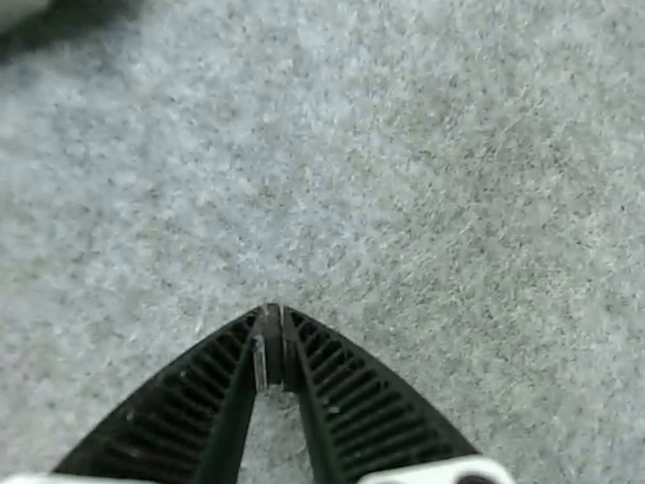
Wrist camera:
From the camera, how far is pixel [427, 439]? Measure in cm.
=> 8.7 cm.
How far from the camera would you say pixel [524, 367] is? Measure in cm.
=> Approximately 16.2 cm.
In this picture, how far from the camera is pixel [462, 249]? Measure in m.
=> The camera is 0.153 m from pixel [462, 249].
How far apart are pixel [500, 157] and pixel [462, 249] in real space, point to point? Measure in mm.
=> Around 28 mm.
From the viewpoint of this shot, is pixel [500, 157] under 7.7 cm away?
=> No
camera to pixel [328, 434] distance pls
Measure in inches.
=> Looks like 3.5 in.
